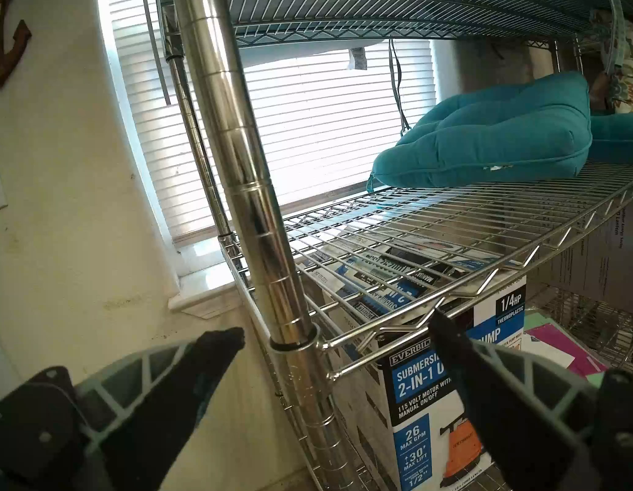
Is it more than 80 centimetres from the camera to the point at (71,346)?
nope

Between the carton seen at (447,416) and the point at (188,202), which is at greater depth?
the point at (188,202)

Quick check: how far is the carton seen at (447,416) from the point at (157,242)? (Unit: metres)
about 0.578 metres

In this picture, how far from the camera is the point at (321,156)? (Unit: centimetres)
about 78.4 centimetres

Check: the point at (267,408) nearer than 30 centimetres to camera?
nope

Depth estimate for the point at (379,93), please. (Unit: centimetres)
about 80.8 centimetres

